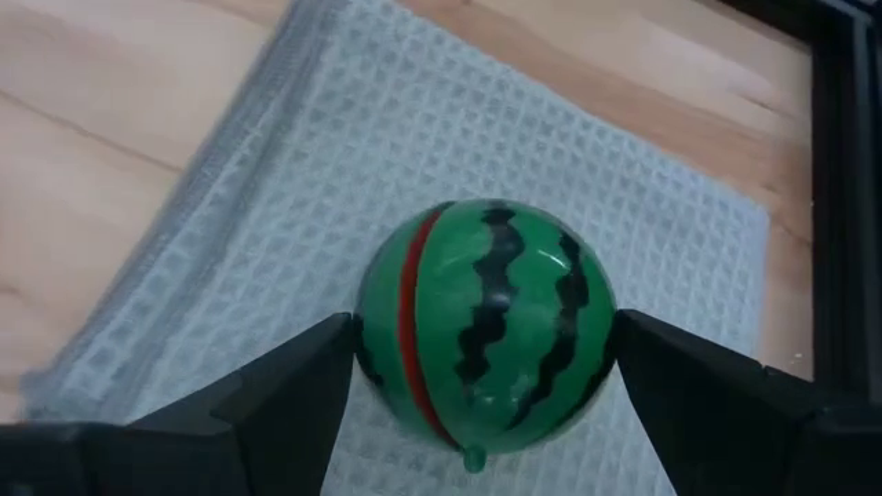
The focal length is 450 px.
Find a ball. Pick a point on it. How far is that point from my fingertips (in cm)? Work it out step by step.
Where the fingertips would meet: at (485, 327), depth: about 10.9 cm
Ball: at (485, 309), depth: about 8.9 cm
Forward = object depth - fingertip depth = 8.9 - 10.9 = -2.0 cm
Right of the fingertips: about -0.2 cm
Down from the fingertips: about -0.7 cm
Straight-line distance = sqrt(forward^2 + right^2 + down^2) = sqrt((-2.0)^2 + (-0.2)^2 + (-0.7)^2) = 2.1 cm
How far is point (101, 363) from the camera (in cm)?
11.4
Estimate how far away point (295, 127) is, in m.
0.139
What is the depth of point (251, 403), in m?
0.063
